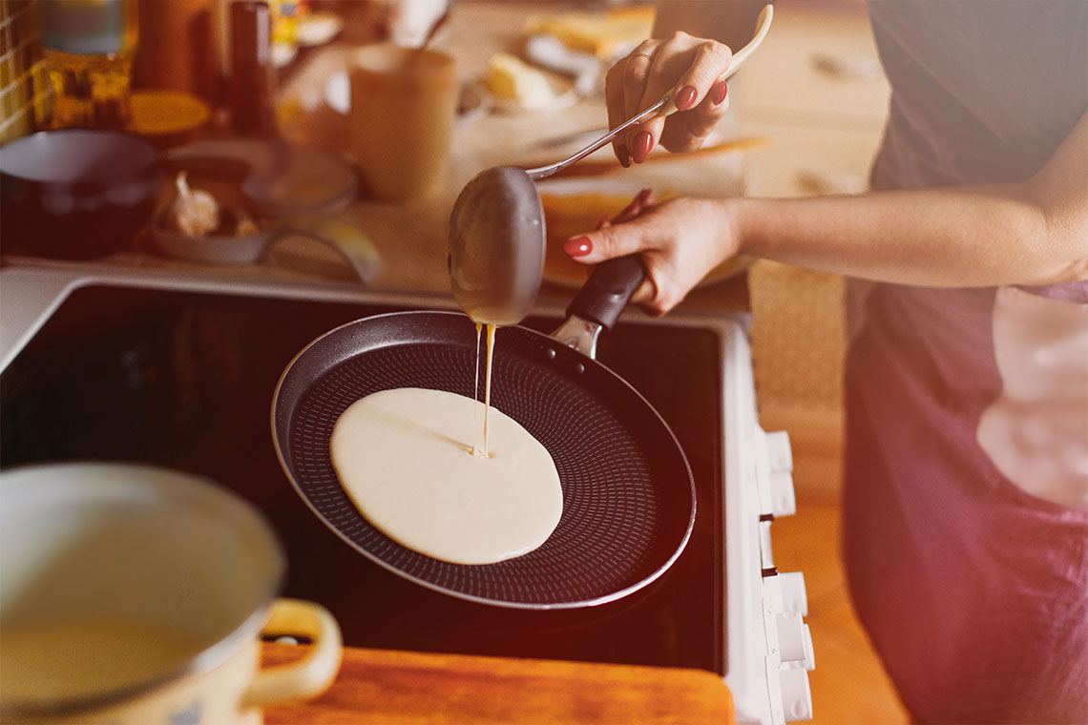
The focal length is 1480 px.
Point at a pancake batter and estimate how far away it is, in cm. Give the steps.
Location: (445, 475)
Opposite edges: (334, 427), (556, 523)
Size in the image = sqrt((556 - 334)^2 + (523 - 427)^2) = 242 px
Real size ≈ 13.4 cm
Distance = focal length * real size / size in the image = 1480 * 13.4 / 242 = 82.0 cm
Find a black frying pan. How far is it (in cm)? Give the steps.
Location: (550, 405)
Opposite edges: (285, 369), (693, 509)
Size in the image = sqrt((693 - 285)^2 + (509 - 369)^2) = 431 px
Real size ≈ 24.6 cm
Distance = focal length * real size / size in the image = 1480 * 24.6 / 431 = 84.5 cm
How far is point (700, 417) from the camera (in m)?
0.877
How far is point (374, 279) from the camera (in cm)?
101.0
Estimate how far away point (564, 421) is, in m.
0.878
